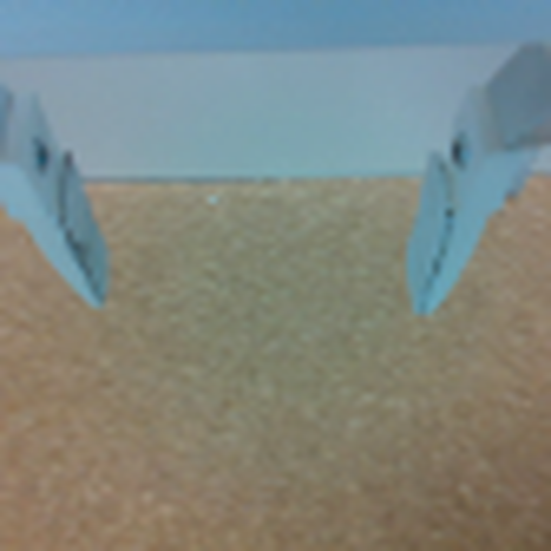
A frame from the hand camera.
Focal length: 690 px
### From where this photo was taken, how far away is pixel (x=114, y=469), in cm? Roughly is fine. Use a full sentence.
Pixel (x=114, y=469) sits 41 centimeters from the camera.

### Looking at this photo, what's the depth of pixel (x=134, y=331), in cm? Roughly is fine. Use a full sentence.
In camera coordinates, pixel (x=134, y=331) has a depth of 47 centimeters.

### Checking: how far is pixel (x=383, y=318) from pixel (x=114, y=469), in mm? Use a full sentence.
A string stretched from pixel (x=383, y=318) to pixel (x=114, y=469) would measure 194 millimeters.

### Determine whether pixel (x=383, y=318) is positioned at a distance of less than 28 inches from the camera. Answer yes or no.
Yes.

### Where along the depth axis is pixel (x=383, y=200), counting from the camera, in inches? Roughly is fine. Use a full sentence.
Pixel (x=383, y=200) sits 20 inches from the camera.

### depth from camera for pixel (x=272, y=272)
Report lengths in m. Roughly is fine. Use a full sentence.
The z-distance from the camera to pixel (x=272, y=272) is 0.49 meters.

